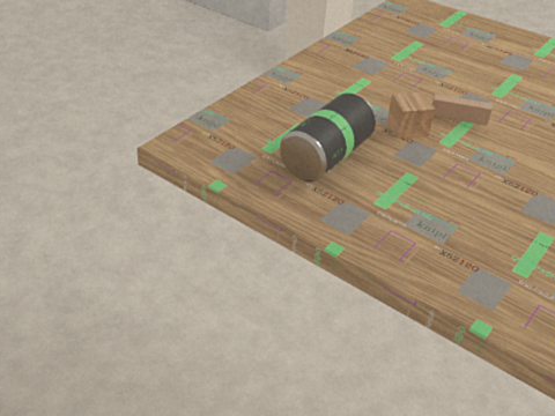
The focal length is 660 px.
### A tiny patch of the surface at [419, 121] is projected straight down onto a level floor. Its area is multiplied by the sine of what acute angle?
About 0°.

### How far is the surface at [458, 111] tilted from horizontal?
About 90°.

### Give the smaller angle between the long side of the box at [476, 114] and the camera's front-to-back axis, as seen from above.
About 78°.

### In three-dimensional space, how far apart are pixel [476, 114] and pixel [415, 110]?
About 0.11 meters.

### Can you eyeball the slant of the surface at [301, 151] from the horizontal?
About 90°.

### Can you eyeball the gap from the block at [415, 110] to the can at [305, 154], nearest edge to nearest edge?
About 0.04 meters.

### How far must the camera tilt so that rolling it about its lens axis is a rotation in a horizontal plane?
About 50°.

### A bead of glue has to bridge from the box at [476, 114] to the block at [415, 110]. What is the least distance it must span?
About 0.02 meters.

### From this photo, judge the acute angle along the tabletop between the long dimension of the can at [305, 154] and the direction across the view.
About 54°.

